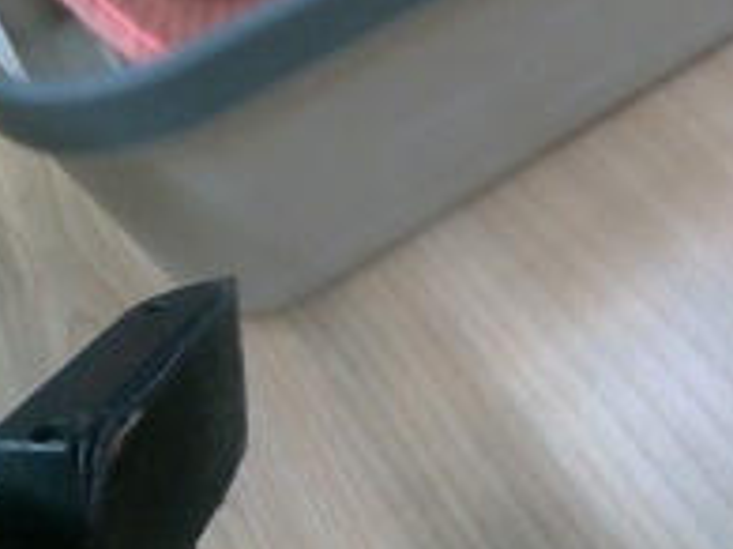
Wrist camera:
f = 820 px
Please report the distance between the lens and the spot at pixel column 99, row 501. Answer in centimetres.
Answer:
6.6
camera to the spot at pixel column 174, row 306 longer than camera to the bin wall located at column 501, row 88?
Answer:
No
Which would the camera see as farther away: the spot at pixel column 471, row 54 or the spot at pixel column 298, row 340?
Answer:
spot at pixel column 298, row 340
Measure how far the bin wall located at column 501, row 88 and the spot at pixel column 99, row 501 are from each other. Answer in centimetres.
Answer:
15.1
How far back from the lens is the spot at pixel column 716, row 242? Answer in centimetres.
Answer:
19.9
